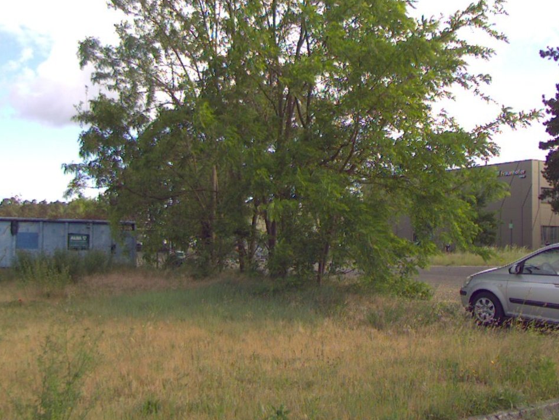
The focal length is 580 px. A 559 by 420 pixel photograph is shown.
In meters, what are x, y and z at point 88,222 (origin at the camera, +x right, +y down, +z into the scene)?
(-5.97, 0.36, 17.96)

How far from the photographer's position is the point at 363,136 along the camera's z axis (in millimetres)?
10237

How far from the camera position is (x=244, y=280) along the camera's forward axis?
39.6 ft

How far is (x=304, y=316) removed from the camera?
961 cm

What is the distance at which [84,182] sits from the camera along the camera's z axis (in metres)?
13.9

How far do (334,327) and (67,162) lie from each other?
442 inches

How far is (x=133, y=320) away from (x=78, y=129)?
7004 millimetres

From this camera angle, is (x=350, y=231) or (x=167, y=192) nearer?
(x=350, y=231)

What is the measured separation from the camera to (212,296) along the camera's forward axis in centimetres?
1100

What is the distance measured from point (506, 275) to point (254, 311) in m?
4.17

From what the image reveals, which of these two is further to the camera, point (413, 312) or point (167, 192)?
point (167, 192)

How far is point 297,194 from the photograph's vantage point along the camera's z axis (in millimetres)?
11999

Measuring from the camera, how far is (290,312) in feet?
32.0

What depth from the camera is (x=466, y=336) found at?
7476 mm

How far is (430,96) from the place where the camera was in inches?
438

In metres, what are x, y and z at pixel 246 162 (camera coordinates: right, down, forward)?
(-0.62, -0.85, 10.74)

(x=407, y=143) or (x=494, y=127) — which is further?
(x=494, y=127)

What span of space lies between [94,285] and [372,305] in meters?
6.54

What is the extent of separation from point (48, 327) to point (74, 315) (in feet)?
2.73

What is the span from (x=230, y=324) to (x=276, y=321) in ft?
2.50

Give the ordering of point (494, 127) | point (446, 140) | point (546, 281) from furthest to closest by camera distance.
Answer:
1. point (494, 127)
2. point (446, 140)
3. point (546, 281)

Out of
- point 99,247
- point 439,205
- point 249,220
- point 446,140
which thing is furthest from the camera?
point 99,247

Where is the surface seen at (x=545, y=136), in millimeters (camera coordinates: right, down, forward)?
(25275, -6753, 56734)
